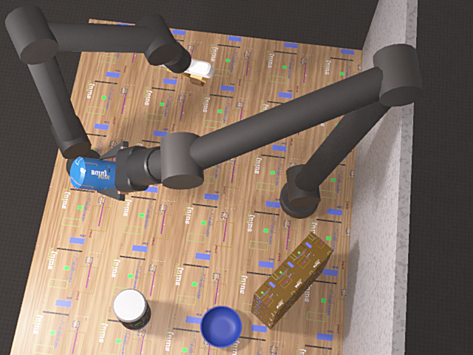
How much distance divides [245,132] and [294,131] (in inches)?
3.27

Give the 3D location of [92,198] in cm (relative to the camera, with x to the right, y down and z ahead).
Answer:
(-35.5, 5.2, 175.0)

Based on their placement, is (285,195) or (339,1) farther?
(339,1)

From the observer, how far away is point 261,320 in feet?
5.373

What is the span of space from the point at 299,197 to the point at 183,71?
1.270ft

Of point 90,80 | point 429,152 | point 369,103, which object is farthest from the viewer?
point 429,152

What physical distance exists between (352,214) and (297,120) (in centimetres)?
58.9

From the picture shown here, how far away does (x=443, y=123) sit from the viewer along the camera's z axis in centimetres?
262.8

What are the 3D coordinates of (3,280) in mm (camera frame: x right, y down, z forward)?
(-781, 345, 2389)

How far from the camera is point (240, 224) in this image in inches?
68.17

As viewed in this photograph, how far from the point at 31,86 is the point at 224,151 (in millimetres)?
1647

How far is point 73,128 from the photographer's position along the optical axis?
151.9cm

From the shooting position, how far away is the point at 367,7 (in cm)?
281.0

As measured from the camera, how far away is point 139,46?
135.1 cm

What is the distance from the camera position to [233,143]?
1213 mm

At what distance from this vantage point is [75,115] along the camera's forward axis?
1.501 metres

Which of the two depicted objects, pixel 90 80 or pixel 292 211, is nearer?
pixel 292 211
